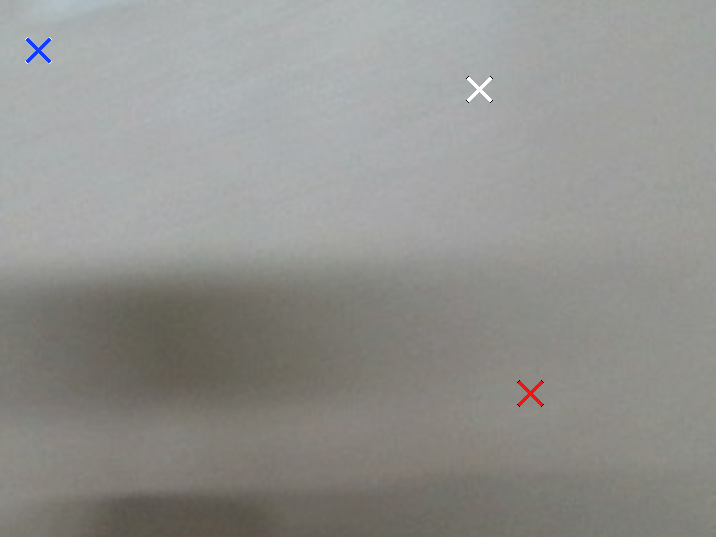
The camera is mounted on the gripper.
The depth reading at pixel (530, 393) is 22 centimetres.
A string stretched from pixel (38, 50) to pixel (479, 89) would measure 9 centimetres.
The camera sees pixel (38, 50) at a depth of 19 centimetres.
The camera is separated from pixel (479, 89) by 21 centimetres.
